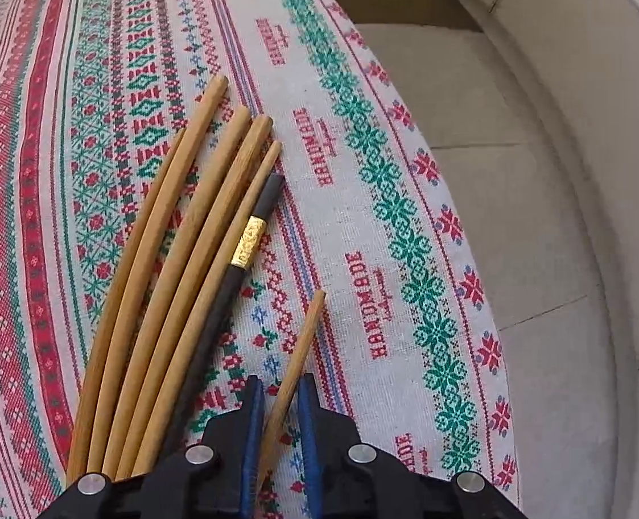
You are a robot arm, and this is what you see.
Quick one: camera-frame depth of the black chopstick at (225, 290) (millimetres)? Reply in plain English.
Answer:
In camera coordinates, the black chopstick at (225, 290) has a depth of 116 millimetres.
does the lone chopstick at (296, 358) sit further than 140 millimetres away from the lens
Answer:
nope
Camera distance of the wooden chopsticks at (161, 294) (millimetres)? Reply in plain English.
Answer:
From the viewpoint of this photo, the wooden chopsticks at (161, 294) are 114 millimetres away.
